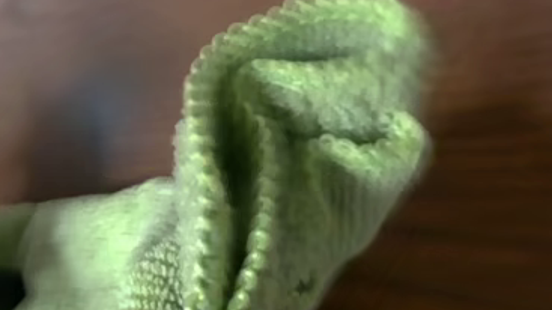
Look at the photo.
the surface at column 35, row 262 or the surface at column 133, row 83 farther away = The surface at column 133, row 83
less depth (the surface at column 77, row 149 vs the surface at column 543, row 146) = The surface at column 543, row 146
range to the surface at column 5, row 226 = 9.2 inches
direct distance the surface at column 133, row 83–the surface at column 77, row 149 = 1.9 inches
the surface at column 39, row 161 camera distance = 10.5 inches
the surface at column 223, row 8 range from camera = 9.5 inches
